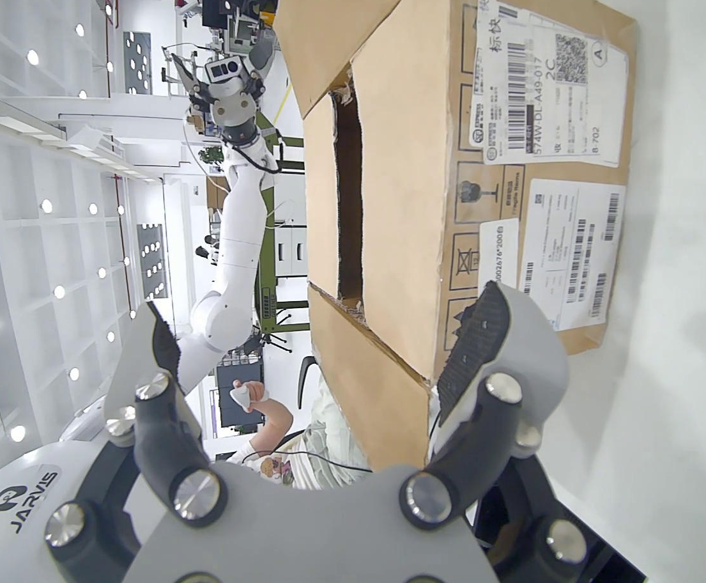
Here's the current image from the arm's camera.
camera-to-point 22,119 distance (metres)	3.24
viewer distance to point 130,152 (metres)	5.75
point-to-point distance point 403,428–point 22,119 (metres)	5.79
closer one (point 121,29, point 403,428)	point 403,428
point 117,65 z distance from camera (metres)	4.93
point 85,132 camera depth (metres)	4.30
